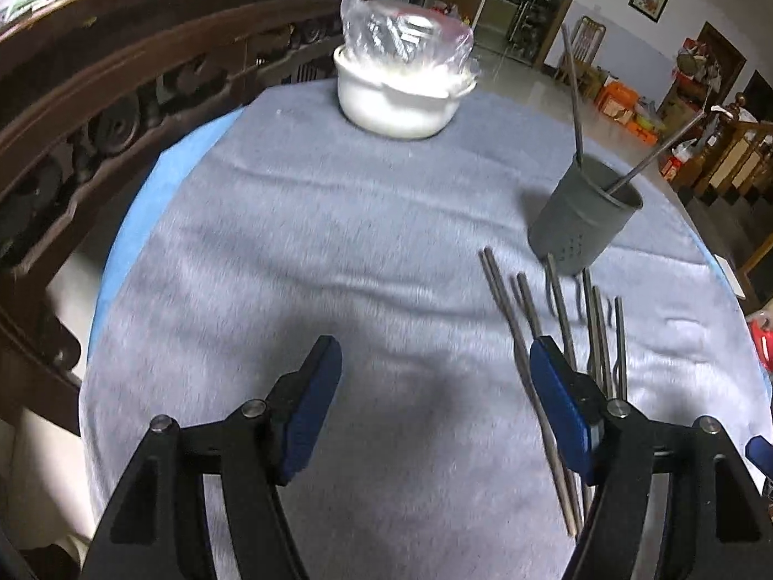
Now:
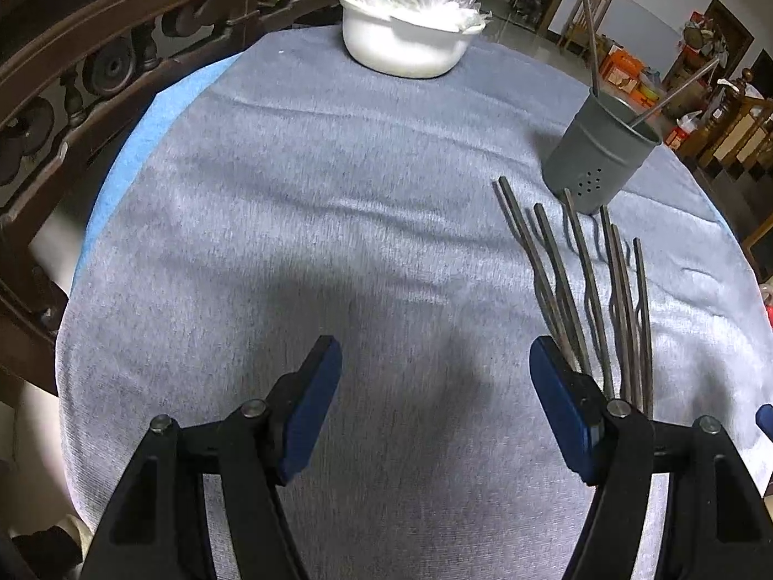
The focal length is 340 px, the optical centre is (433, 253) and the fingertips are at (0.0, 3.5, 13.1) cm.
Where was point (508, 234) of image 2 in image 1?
[491, 304]
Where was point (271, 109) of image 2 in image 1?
[270, 177]
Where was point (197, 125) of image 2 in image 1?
[200, 194]
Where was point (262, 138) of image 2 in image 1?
[262, 209]
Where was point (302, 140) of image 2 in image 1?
[299, 213]
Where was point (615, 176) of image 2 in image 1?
[596, 240]
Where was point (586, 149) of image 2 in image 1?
[569, 217]
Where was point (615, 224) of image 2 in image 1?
[597, 284]
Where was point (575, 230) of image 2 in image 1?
[556, 296]
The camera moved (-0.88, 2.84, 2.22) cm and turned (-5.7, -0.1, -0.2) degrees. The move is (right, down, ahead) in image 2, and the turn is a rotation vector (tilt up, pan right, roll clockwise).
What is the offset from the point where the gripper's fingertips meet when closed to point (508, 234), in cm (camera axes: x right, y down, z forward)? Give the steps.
In image 1: (491, 304)
Lens distortion: small
Without the rotation = (491, 304) rotated by (5.7, 0.1, 0.2) degrees = (491, 270)
Parallax in y = 270 − 234 = 36 px
Pixels from centre = 270 − 253 = 17 px
Depth = (focal length × move down − pixels from centre × move ahead) / parallax = (340 × 2.84 − 17 × 2.22) / 36 = (965.6 − 37.74) / 36 = 927.86 / 36 = 25.8 cm
Right of the camera = (x − centre x) × depth / focal length = (508 − 433) × 25.8 / 340 = 5.7 cm
Down from the camera = (y − centre y) × depth / focal length = (234 − 253) × 25.8 / 340 = -1.4 cm
Offset = (right, down, depth) − fingertips = (5.7, -1.4, 25.8) − (0.0, 3.5, 13.1) = (5.7, -4.9, 12.7) cm
Would the fingertips close on that exact spot? no
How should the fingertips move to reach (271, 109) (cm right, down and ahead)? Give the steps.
In image 1: (270, 177)
Lens distortion: too large to triangulate
Depth ≈ 25.8 cm
Right of the camera ≈ -14.4 cm
Down from the camera ≈ -12.9 cm
Offset = (right, down, depth) − fingertips = (-14.4, -12.9, 25.8) − (0.0, 3.5, 13.1) = (-14.4, -16.4, 12.7) cm
Would the fingertips close on that exact spot? no
